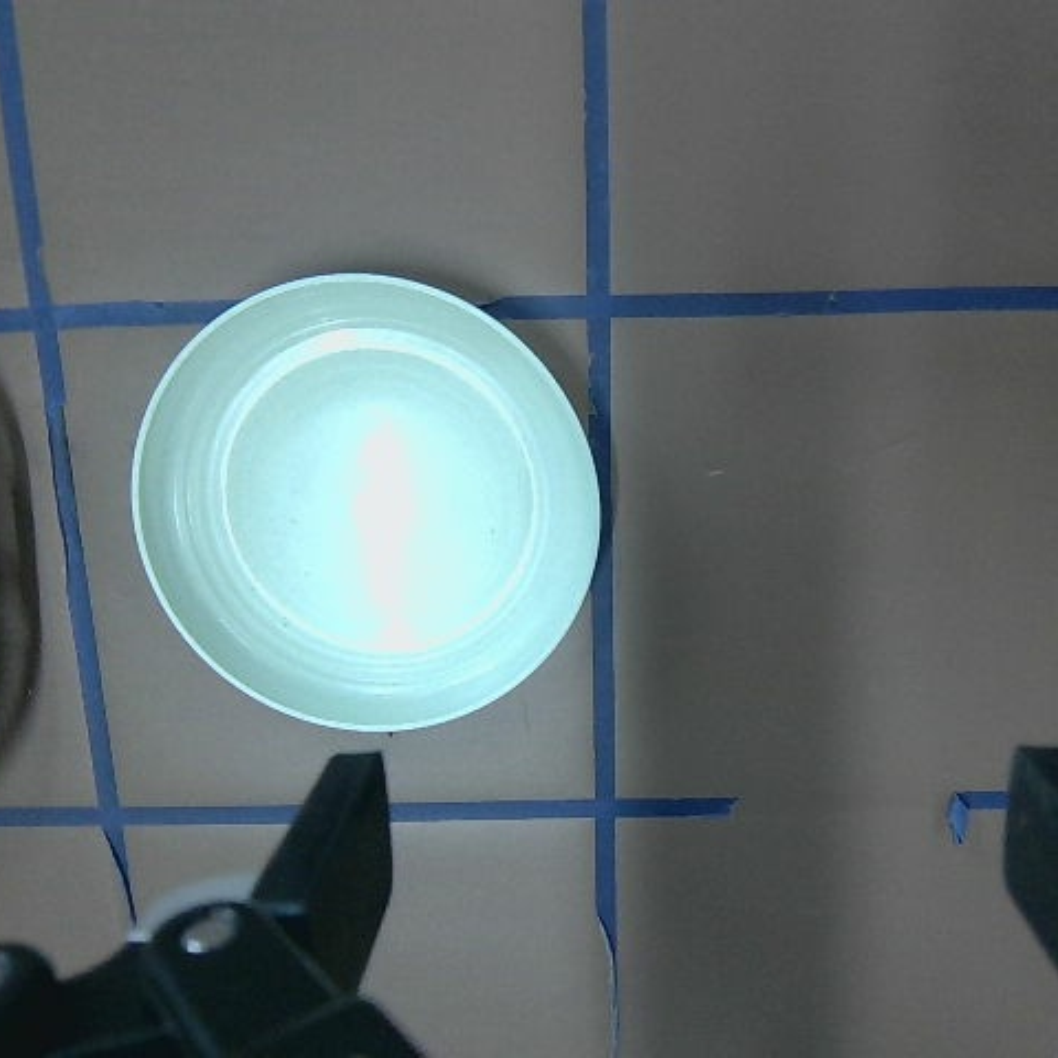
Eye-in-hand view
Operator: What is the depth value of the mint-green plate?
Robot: 45.5 cm
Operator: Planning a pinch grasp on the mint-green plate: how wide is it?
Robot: 20.0 cm
